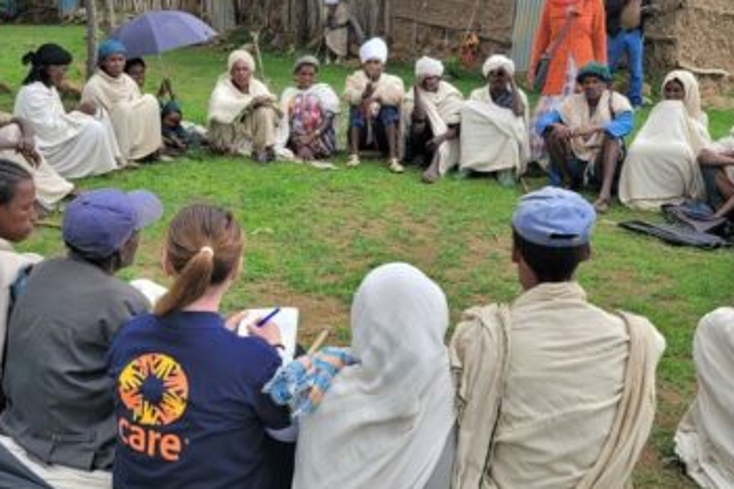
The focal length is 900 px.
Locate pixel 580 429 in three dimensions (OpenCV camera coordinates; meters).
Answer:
(0.66, 0.57, 2.79)

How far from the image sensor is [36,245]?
6.47 m

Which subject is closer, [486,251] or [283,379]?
[283,379]

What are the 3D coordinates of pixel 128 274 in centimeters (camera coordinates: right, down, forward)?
(-160, 20, 597)

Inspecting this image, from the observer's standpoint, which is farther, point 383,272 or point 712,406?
point 712,406

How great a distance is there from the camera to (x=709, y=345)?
3902 mm

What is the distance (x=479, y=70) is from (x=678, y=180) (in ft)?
24.8

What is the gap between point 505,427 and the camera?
2.86 m

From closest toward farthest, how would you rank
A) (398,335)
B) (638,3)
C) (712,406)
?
(398,335), (712,406), (638,3)

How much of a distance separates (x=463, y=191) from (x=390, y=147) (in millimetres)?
1194

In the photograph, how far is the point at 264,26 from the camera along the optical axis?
19.2m

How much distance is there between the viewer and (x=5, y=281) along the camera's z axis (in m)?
3.59

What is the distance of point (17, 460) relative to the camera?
339 cm

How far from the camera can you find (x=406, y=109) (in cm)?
930

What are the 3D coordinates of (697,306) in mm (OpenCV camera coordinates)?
(2167, 409, 5984)

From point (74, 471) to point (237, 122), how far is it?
630 centimetres

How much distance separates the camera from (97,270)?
3448 millimetres

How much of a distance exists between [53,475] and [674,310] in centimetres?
408

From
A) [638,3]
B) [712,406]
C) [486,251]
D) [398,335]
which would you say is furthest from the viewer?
[638,3]

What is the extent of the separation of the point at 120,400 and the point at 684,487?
2.45m

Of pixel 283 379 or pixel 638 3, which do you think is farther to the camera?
pixel 638 3

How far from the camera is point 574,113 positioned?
331 inches

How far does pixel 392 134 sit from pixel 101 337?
6.25 meters
